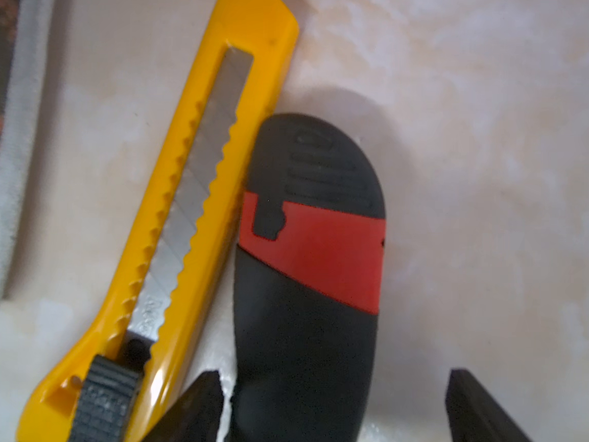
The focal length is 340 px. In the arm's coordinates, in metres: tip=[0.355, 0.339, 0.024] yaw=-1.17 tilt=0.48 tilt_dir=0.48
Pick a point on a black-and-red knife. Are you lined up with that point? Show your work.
Black-and-red knife: at (311, 305)
Where the gripper would land: (335, 397)
Error right in the image ≈ -0.006 m
Error up in the image ≈ 0.025 m
Image right, in the arm's axes = (cos(yaw), sin(yaw)) = (cos(-1.17), sin(-1.17)) = (0.390, -0.921)
Image up, in the arm's axes = (-sin(yaw), cos(yaw)) = (0.921, 0.390)
Move = error right * image right + error up * image up = -0.006 * (0.390, -0.921) + 0.025 * (0.921, 0.390) = (0.021, 0.015) m
Target = tip + move = (0.355, 0.339) + (0.021, 0.015) = (0.376, 0.354) m
Distance to move = sqrt(0.021^2 + 0.015^2) = 0.026 m
Lined up (within 0.02 m)? 0.026 >= 0.02, so no
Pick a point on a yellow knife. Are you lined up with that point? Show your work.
Yellow knife: at (172, 204)
Where the gripper would land: (335, 397)
Error right in the image ≈ -0.046 m
Error up in the image ≈ 0.050 m
Image right, in the arm's axes = (cos(yaw), sin(yaw)) = (cos(-1.17), sin(-1.17)) = (0.390, -0.921)
Image up, in the arm's axes = (-sin(yaw), cos(yaw)) = (0.921, 0.390)
Move = error right * image right + error up * image up = -0.046 * (0.390, -0.921) + 0.050 * (0.921, 0.390) = (0.028, 0.062) m
Target = tip + move = (0.355, 0.339) + (0.028, 0.062) = (0.383, 0.401) m
Distance to move = sqrt(0.028^2 + 0.062^2) = 0.068 m
Lined up (within 0.02 m)? 0.068 >= 0.02, so no
